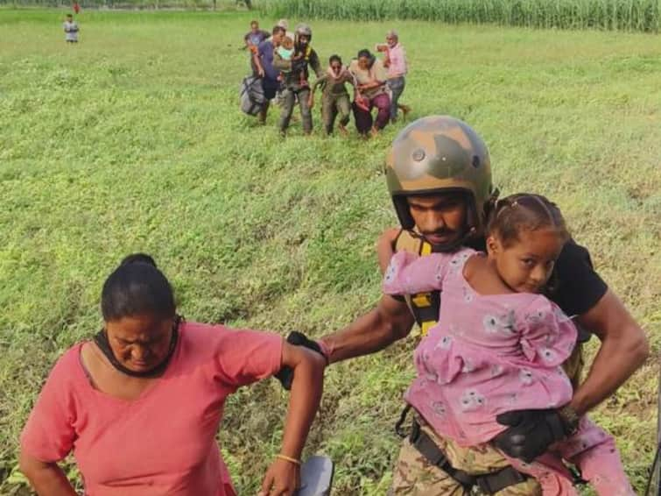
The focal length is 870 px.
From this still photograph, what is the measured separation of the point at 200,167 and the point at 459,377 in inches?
284

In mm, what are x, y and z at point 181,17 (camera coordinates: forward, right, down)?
(37188, -6391, -9905)

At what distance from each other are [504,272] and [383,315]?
1.96ft

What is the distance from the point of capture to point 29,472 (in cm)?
236

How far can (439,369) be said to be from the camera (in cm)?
219

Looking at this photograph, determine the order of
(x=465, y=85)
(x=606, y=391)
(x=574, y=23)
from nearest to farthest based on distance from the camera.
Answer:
(x=606, y=391) → (x=465, y=85) → (x=574, y=23)

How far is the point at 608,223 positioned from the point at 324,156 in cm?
381

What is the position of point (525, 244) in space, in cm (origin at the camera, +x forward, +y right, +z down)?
(200, 45, -1)

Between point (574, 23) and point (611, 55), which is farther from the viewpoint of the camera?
point (574, 23)

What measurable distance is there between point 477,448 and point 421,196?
0.68 meters

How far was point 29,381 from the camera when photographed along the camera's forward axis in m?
5.05

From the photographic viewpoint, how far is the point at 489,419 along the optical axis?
7.10 ft

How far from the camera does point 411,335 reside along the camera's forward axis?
16.4ft

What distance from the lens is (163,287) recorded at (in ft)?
7.47

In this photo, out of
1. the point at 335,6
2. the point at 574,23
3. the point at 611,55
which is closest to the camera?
the point at 611,55

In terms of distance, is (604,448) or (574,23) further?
(574,23)

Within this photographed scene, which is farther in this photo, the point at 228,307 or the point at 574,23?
the point at 574,23

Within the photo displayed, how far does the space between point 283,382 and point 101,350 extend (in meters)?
0.51

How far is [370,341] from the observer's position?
260 cm

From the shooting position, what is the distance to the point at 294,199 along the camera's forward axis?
7.86m

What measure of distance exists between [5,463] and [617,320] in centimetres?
342

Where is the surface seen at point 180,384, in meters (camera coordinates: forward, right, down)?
(2.31, -0.40, 0.36)

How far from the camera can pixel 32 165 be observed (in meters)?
9.59
